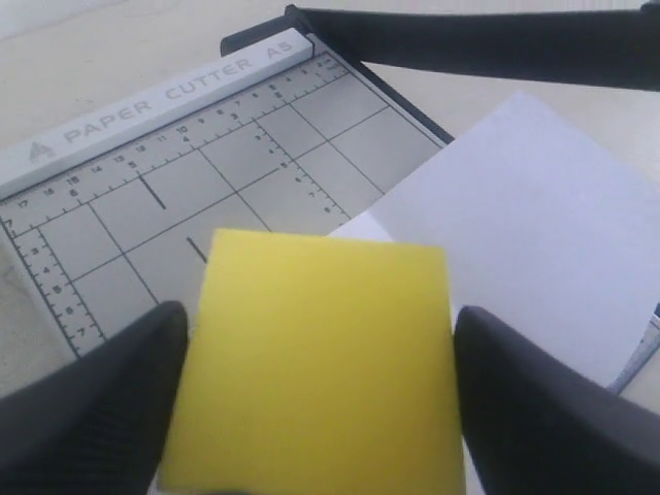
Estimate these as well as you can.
Is the spot at <192, 362> or is the spot at <324, 71> the farther one from the camera? Use a full sentence.
=> Looking at the spot at <192, 362> and the spot at <324, 71>, the one further back is the spot at <324, 71>.
I want to know how far the spot at <105, 405> is from the camera. Use a full sentence.
=> The distance from the camera to the spot at <105, 405> is 7.7 cm.
Depth-wise, how much farther is the spot at <274, 64> than the spot at <131, 408>? Use a full sentence.
=> From the viewpoint, the spot at <274, 64> is farther than the spot at <131, 408> by approximately 15.8 cm.
Between the spot at <432, 481> and the spot at <252, 281>, which is at greater depth? Use a full sentence.
=> As for the spot at <432, 481> and the spot at <252, 281>, the farther away is the spot at <252, 281>.
